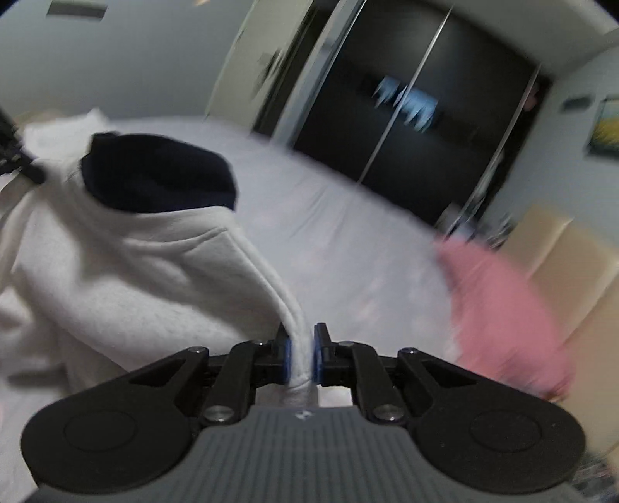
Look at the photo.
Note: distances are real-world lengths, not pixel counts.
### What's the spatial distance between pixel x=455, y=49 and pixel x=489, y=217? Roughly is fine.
I'd say 1.5 m.

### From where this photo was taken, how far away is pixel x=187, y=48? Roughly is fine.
1.8 m from the camera.

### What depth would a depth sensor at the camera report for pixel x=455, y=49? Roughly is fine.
I'd say 1.7 m.

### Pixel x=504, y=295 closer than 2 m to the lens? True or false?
True

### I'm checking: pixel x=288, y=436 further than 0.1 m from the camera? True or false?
False

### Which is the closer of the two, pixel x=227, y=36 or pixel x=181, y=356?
It looks like pixel x=181, y=356 is nearer.

